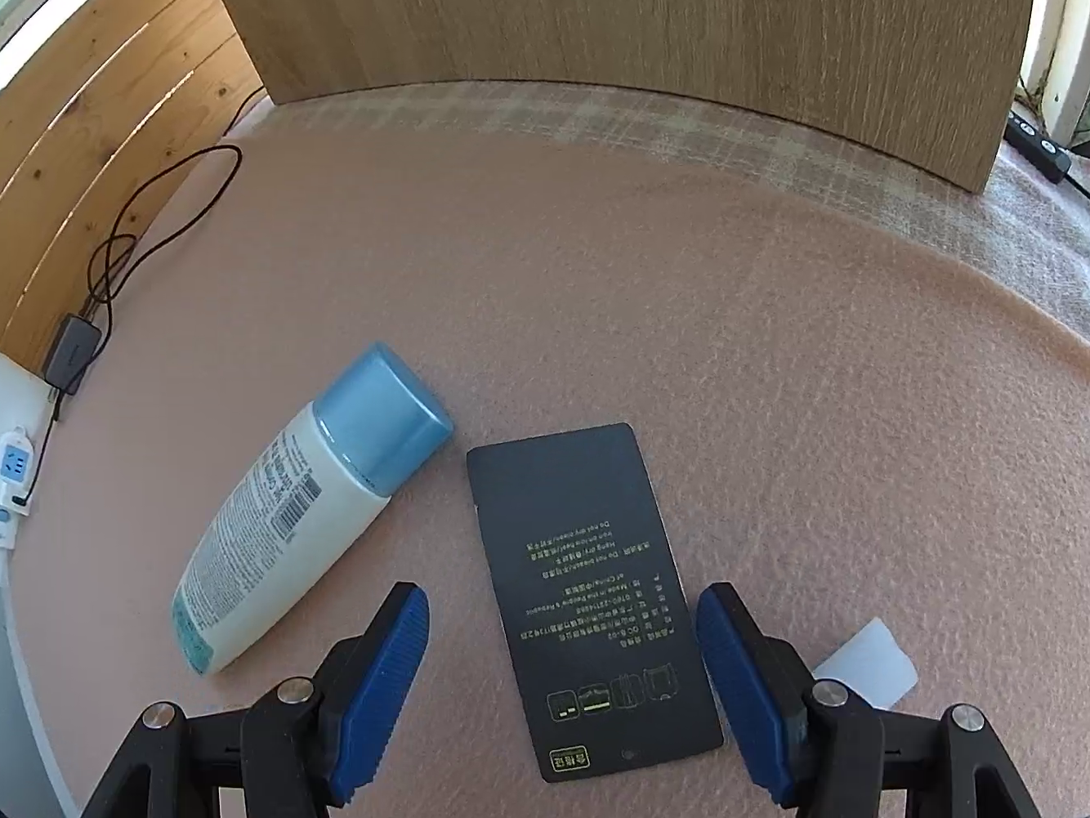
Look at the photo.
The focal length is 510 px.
Query: As the camera sees it, on which side, left or right, is the dark card located at (614, 688) free to be touched without a sideways swipe also catching the light-blue cap located at (383, 422)?
Result: right
Query: Suppose someone at the camera is told the light-blue cap located at (383, 422) is rightward of the dark card located at (614, 688). Were they told the truth?
Result: no
Query: Would the wooden board located at (197, 113) mostly fit inside a crop of the image's right half?
Result: no
Query: Which is nearer to bumping into the top border of the picture: the dark card located at (614, 688) or the light-blue cap located at (383, 422)?
Result: the light-blue cap
